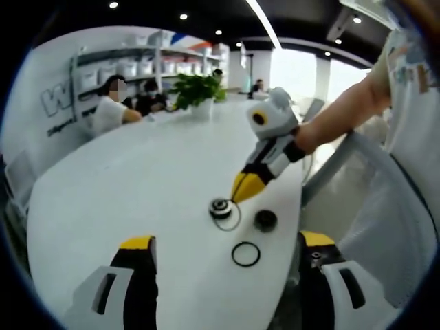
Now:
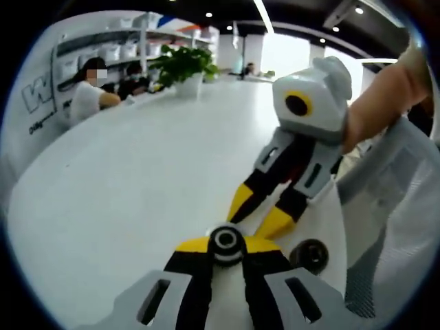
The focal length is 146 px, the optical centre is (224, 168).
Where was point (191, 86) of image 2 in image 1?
[204, 109]
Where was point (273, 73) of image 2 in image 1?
hidden
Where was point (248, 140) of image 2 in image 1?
[243, 155]
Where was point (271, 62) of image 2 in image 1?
[279, 78]
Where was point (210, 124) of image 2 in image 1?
[218, 143]
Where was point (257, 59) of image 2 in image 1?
[266, 75]
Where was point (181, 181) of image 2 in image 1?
[197, 178]
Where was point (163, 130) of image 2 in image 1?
[184, 146]
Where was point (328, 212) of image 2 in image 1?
[289, 199]
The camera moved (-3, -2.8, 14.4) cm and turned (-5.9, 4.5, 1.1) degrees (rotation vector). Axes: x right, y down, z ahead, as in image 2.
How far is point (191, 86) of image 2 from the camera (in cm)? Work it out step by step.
Same point in image 1: (204, 109)
Lens distortion: too large to triangulate
Depth ≈ 64.0 cm
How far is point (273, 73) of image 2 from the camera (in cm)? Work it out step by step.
Same point in image 1: hidden, so can't triangulate
Depth ≈ 344.1 cm
